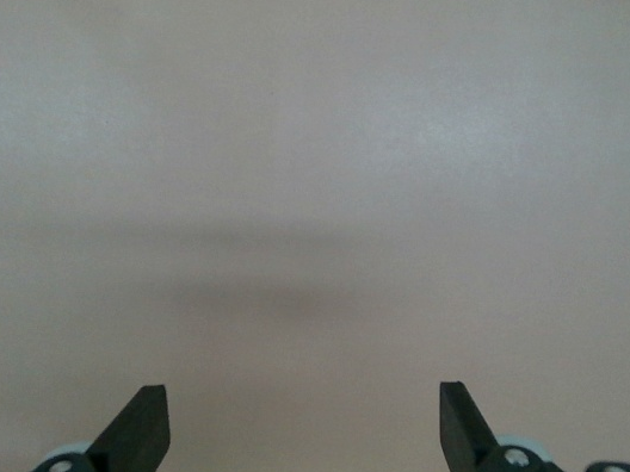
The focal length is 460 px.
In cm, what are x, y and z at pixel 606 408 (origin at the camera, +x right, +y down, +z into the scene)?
(41.3, 24.4, 63.6)

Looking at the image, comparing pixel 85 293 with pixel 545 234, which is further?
pixel 85 293

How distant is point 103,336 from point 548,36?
30.03 inches

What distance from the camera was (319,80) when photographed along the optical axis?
62.6 centimetres

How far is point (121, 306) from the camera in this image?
2.318ft

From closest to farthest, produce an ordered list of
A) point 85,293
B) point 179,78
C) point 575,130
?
point 575,130
point 179,78
point 85,293

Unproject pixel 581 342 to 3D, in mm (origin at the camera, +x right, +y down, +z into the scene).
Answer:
(373, 149, 629)

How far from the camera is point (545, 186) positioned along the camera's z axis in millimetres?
606

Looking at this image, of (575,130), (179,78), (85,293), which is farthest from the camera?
(85,293)

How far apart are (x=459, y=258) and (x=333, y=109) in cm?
27.0

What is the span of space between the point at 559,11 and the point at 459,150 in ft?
0.715

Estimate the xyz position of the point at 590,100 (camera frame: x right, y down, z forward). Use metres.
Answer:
(0.363, -0.179, 0.584)

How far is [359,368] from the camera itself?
26.62 inches

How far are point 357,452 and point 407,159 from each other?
43.8 centimetres

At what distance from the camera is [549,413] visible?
648mm

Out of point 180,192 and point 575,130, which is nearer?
point 575,130

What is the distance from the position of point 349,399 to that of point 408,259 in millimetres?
228

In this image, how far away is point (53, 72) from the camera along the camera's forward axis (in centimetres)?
67.1

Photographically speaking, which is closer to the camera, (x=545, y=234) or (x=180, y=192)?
(x=545, y=234)

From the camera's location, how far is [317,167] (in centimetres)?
64.4

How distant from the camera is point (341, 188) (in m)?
0.644

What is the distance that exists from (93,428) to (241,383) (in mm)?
250

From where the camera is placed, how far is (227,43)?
0.634 metres
